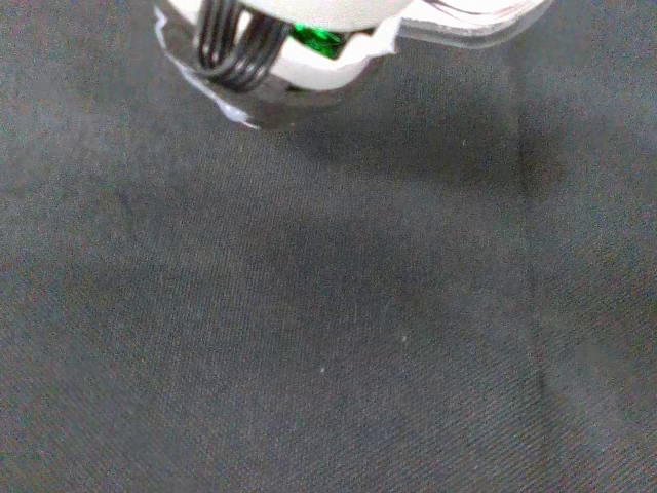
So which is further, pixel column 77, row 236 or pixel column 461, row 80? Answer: Pixel column 461, row 80
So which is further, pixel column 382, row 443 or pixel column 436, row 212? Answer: Pixel column 436, row 212
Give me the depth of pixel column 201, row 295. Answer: Approx. 5.1 inches
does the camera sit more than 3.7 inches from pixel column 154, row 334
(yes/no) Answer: Yes
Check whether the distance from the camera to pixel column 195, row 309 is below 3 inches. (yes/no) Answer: No
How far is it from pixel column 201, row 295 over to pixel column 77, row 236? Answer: Approx. 1.2 inches
